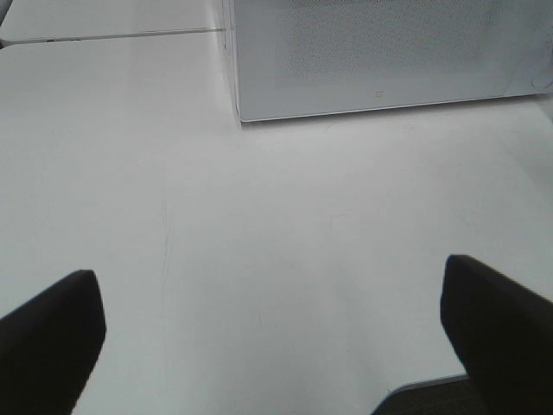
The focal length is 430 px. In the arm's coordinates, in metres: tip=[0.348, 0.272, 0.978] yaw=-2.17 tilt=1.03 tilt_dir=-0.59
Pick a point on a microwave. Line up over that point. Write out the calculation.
Microwave: at (381, 52)
Spot straight below the gripper: below the picture
Error right in the picture ~ 0.120 m
Error up in the picture ~ 0.365 m
Picture right, in the arm's axes = (cos(yaw), sin(yaw)) = (cos(-2.17), sin(-2.17)) = (-0.564, -0.826)
Picture up, in the arm's axes = (-sin(yaw), cos(yaw)) = (0.826, -0.564)
Move = error right * picture right + error up * picture up = 0.120 * (-0.564, -0.826) + 0.365 * (0.826, -0.564) = (0.234, -0.305) m
New position = tip + move = (0.348, 0.272) + (0.234, -0.305) = (0.582, -0.033) m
Length of the move = sqrt(0.234**2 + (-0.305)**2) = 0.384 m
Lined up before moving (within 0.02 m)? 0.384 >= 0.02, so no
